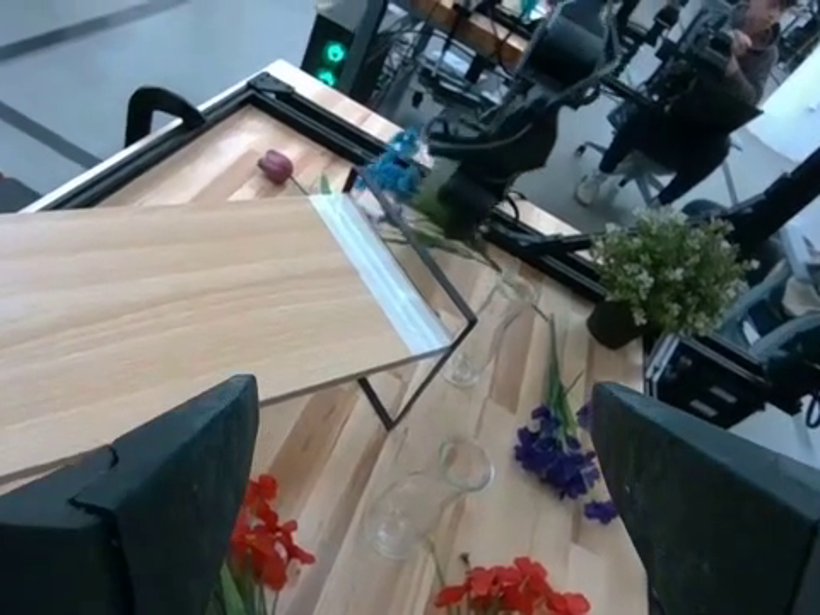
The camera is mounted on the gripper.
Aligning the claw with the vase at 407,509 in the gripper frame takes 12mm right and 295mm down.
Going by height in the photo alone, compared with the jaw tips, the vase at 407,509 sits lower.
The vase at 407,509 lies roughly 440mm from the fingertips.
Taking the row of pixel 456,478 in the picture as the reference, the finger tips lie above it.
